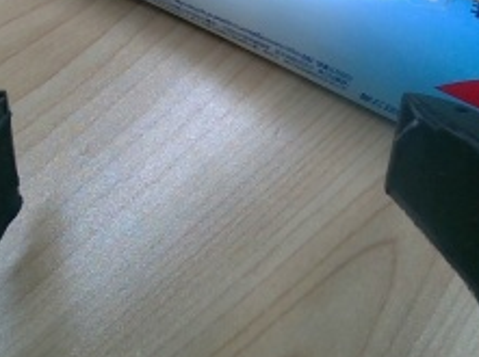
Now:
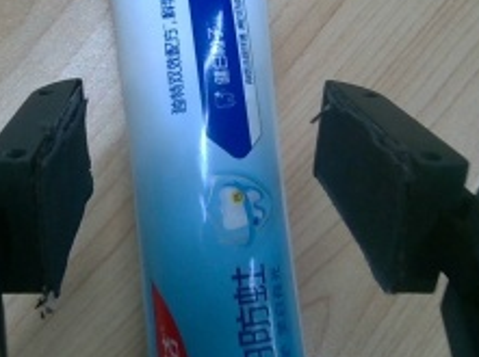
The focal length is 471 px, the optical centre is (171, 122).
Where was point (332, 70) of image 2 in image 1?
hidden
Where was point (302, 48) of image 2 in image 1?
hidden
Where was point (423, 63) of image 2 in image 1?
hidden
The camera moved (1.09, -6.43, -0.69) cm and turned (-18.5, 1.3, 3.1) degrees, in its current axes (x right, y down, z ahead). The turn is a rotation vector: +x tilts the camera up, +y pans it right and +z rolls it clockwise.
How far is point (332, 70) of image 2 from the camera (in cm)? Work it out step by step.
Match in image 1: hidden, so can't triangulate
Estimated depth ~ 14.7 cm
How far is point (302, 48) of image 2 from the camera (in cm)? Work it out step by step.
Match in image 1: hidden, so can't triangulate
Estimated depth ~ 14.8 cm
